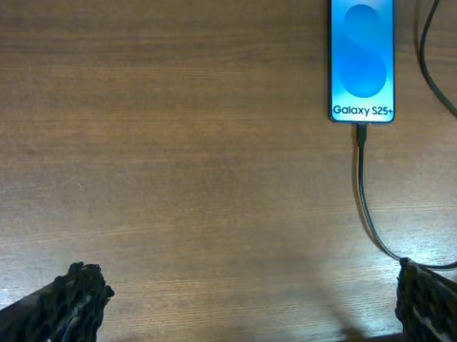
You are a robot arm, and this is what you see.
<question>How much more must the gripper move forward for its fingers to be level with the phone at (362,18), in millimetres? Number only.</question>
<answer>303</answer>
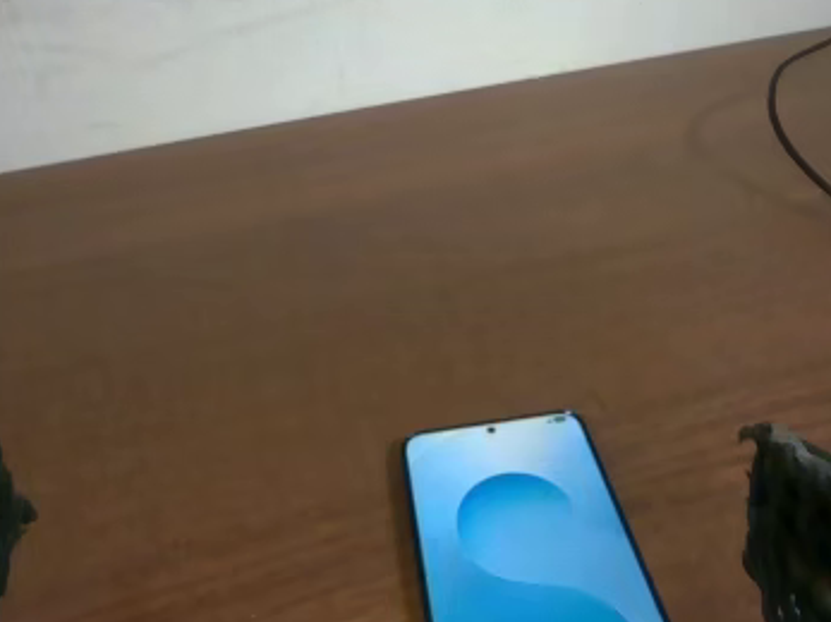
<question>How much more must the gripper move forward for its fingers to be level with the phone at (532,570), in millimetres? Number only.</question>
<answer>113</answer>
